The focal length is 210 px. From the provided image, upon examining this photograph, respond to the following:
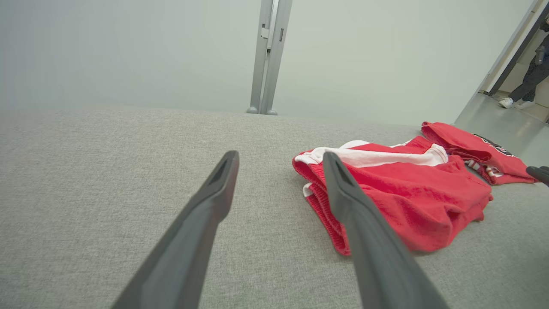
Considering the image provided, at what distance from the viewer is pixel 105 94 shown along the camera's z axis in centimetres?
62.3

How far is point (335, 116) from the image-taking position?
836 millimetres

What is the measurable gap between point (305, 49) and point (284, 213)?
22.86 inches

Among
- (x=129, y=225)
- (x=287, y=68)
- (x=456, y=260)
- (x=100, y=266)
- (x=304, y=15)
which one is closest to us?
(x=100, y=266)

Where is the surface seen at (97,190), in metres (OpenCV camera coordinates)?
(-0.184, 0.045, 0.210)

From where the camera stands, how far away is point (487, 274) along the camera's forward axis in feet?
0.698

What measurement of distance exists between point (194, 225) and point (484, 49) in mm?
1210

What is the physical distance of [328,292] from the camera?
174 mm

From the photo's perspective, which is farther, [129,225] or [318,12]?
[318,12]

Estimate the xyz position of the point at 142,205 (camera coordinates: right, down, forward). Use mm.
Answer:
(-133, 58, 205)

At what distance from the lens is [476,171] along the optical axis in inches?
15.08

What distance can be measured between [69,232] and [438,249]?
0.351 metres

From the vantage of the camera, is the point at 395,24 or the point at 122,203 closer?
the point at 122,203

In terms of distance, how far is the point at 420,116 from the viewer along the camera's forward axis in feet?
3.071

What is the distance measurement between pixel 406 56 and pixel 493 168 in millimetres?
529

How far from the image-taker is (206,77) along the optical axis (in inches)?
25.86

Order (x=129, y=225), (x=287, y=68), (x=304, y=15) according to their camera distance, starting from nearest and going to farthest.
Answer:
(x=129, y=225), (x=304, y=15), (x=287, y=68)

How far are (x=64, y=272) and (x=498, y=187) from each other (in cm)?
59.9

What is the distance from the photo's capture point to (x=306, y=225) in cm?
21.9

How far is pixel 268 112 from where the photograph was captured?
2.514 ft

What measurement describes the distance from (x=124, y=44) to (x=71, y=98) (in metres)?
0.250

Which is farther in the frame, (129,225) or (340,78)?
(340,78)

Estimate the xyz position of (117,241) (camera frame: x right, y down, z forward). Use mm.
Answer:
(-136, 82, 175)
